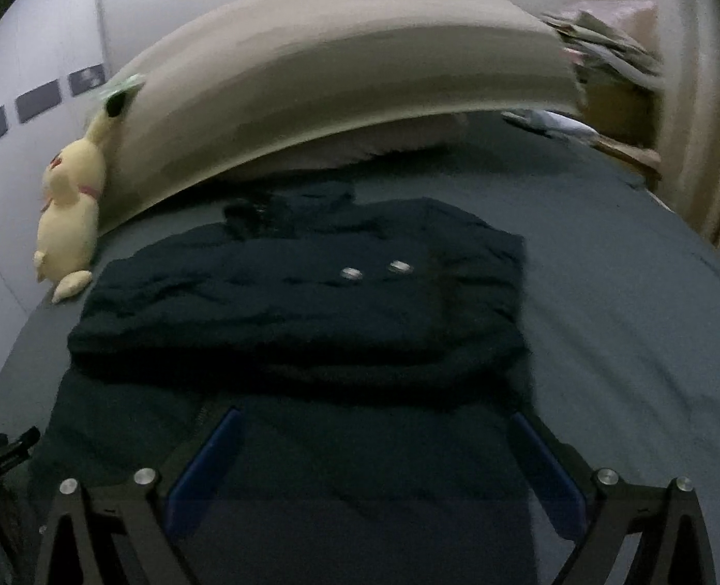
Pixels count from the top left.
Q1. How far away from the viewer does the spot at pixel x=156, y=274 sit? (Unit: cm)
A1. 27.8

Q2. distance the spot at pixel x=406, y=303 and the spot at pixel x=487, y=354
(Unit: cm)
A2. 6.5

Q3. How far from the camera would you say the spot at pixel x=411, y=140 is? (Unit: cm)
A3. 52.4

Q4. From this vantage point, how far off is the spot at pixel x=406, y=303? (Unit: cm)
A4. 21.5

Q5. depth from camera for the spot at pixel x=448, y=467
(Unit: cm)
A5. 16.7

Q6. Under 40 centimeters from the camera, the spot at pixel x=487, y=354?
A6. yes

